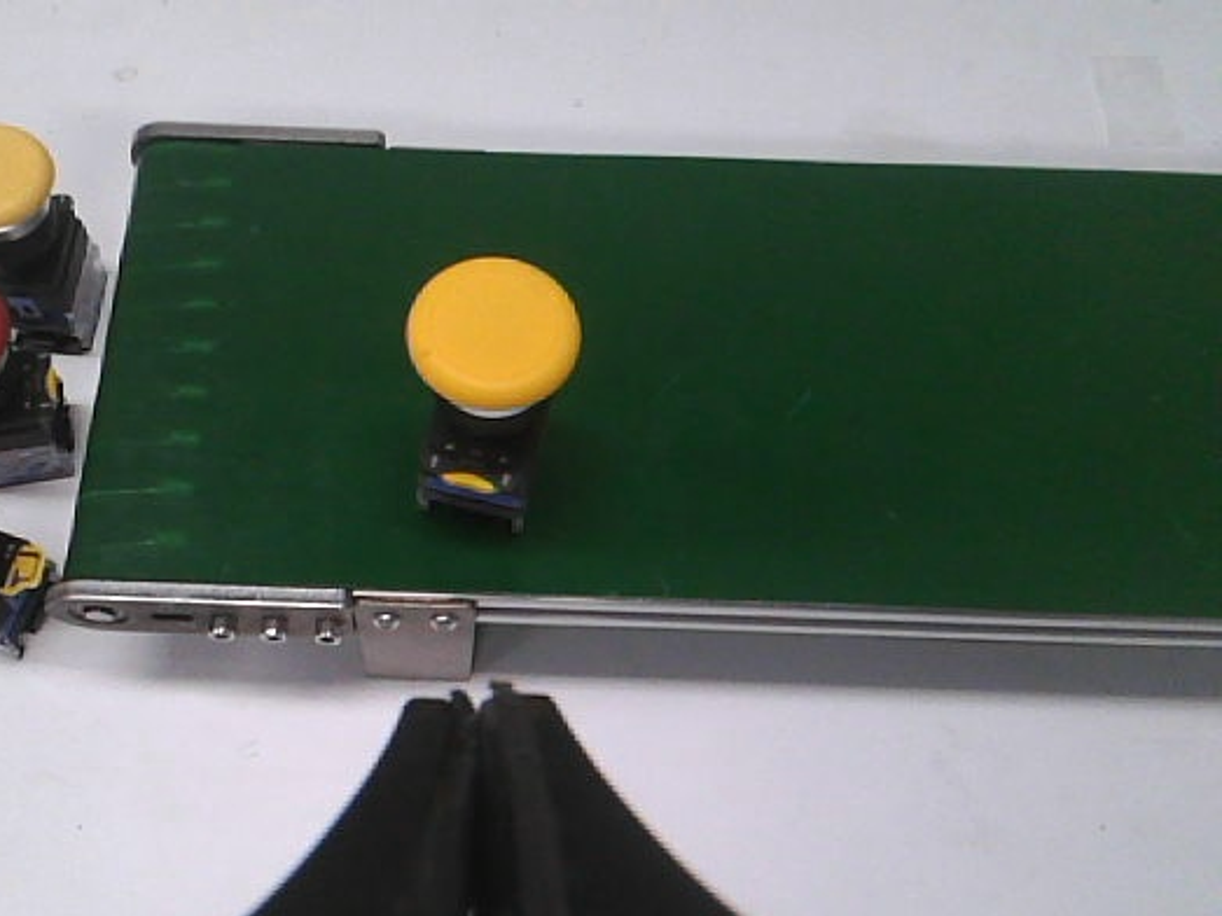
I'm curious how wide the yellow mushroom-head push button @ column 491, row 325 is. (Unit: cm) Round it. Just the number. 3
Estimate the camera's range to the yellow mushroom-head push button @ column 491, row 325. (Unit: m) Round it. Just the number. 0.27
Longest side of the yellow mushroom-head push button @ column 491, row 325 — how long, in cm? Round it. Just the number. 6
